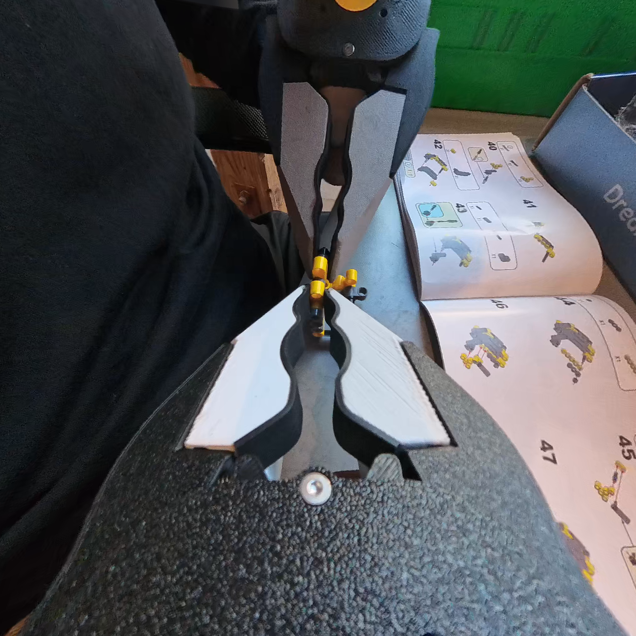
Operator: When you look at this picture and think about how far things are from the camera, which would you say is nearer, the point at (56, 13) or the point at (400, 78)?
Robot: The point at (56, 13)
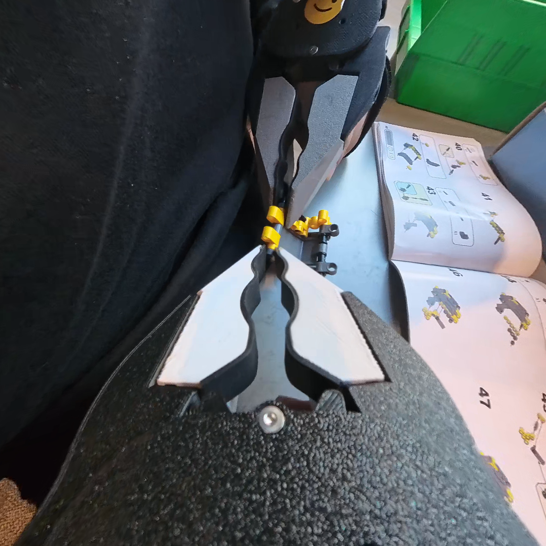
Operator: When you look at this picture and think about how far things are from the camera, which would you say is nearer, the point at (43, 93) or the point at (115, 161)?
Robot: The point at (43, 93)
